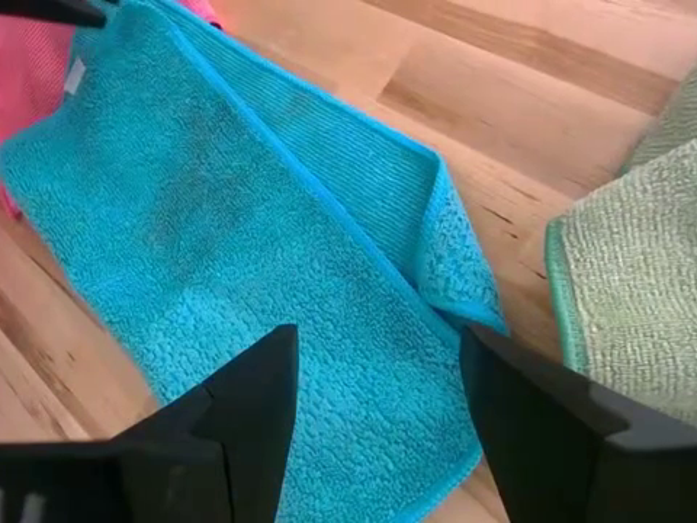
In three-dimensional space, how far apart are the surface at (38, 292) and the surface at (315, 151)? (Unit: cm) 19.0
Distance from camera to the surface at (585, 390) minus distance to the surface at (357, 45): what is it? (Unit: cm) -16.9
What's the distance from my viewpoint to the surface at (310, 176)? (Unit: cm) 22.9
